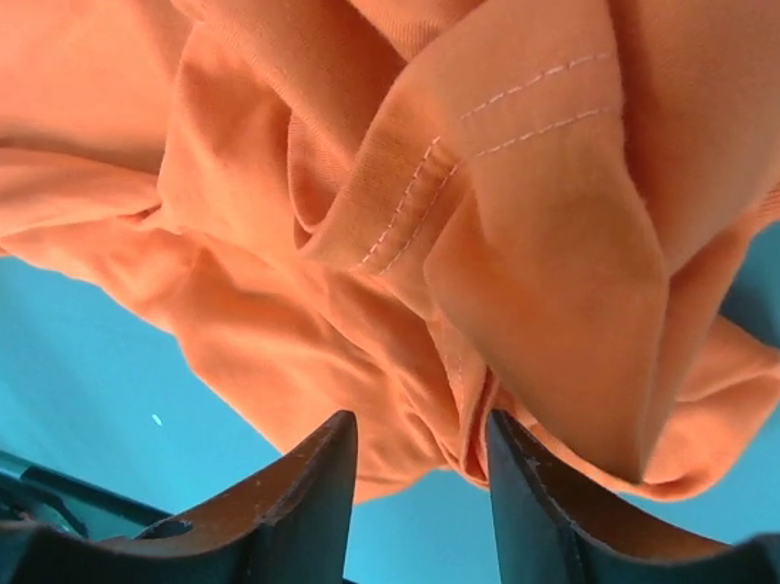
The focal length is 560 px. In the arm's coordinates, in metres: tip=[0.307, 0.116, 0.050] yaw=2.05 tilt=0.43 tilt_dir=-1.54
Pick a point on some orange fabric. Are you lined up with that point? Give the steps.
Orange fabric: pixel (417, 214)
Spot straight below the gripper: (435, 394)
Error right in the picture ~ 0.000 m
Error up in the picture ~ 0.060 m
Picture right, in the arm's axes = (cos(yaw), sin(yaw)) = (cos(2.05), sin(2.05)) = (-0.461, 0.887)
Picture up, in the arm's axes = (-sin(yaw), cos(yaw)) = (-0.887, -0.461)
Move = error right * picture right + error up * picture up = 0.000 * (-0.461, 0.887) + 0.060 * (-0.887, -0.461) = (-0.053, -0.028) m
New position = tip + move = (0.307, 0.116) + (-0.053, -0.028) = (0.254, 0.088) m
Distance to move = sqrt((-0.053)**2 + (-0.028)**2) = 0.060 m
Lined up (within 0.02 m)? 0.060 >= 0.02, so no
